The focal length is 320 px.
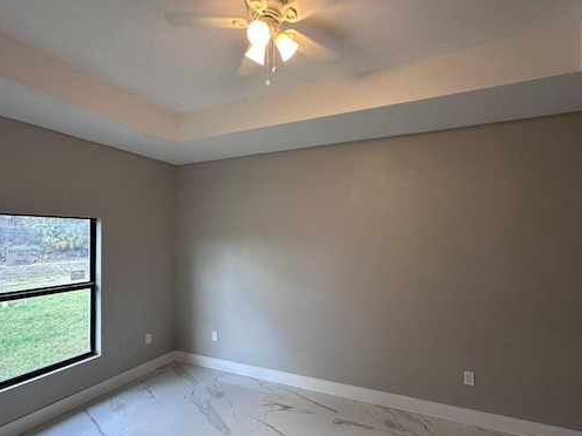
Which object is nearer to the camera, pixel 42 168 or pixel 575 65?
pixel 575 65

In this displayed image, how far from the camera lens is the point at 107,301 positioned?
3.21 meters

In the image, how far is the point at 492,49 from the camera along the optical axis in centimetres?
205

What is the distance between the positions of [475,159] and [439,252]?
824 mm

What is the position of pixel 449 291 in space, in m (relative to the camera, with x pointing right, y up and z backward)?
(1.36, -0.63, -2.65)

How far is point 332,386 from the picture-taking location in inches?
119

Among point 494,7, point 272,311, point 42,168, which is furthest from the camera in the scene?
point 272,311

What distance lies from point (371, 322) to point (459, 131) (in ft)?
6.10

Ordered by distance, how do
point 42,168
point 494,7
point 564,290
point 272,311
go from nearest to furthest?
point 494,7, point 564,290, point 42,168, point 272,311

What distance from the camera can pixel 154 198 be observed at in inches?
148

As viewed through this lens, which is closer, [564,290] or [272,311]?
[564,290]

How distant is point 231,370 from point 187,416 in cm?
91

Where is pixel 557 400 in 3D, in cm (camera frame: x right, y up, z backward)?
(202, -138, -227)

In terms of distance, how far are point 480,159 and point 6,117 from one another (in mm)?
3764

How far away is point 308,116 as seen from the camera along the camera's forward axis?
2567mm

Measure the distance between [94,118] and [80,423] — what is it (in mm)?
2486

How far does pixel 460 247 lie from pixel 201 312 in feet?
9.55

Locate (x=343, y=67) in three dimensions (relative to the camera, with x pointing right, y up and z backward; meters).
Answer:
(0.38, 1.07, -2.32)

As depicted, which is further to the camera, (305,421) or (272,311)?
(272,311)

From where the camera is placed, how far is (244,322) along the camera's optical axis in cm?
352

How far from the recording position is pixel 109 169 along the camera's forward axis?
328 centimetres

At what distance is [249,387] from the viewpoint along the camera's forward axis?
10.4 feet

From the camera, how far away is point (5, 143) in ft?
8.25
